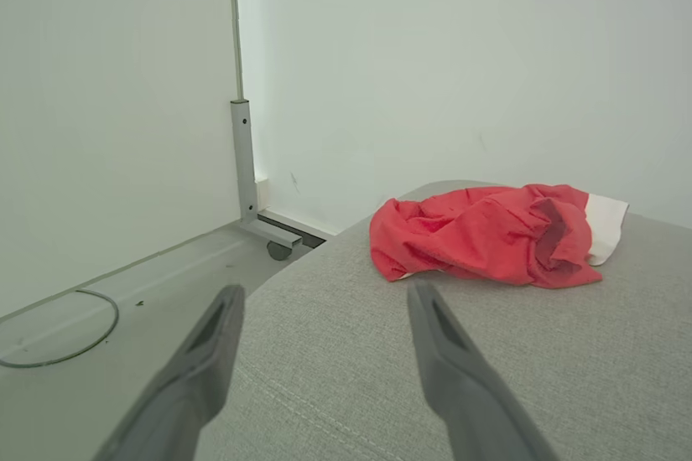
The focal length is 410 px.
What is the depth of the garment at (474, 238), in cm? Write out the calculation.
Physical span ≈ 18.0 cm
Endpoints: (370, 243), (592, 234)
Span in pixels = √((592 − 370)² + (243 − 234)²) = 222 px
Depth = focal length × physical span / span in pixels = 410 × 18.0 / 222 = 33.2 cm
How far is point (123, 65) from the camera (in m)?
0.741
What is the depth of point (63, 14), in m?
0.639
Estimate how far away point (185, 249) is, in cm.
106.4
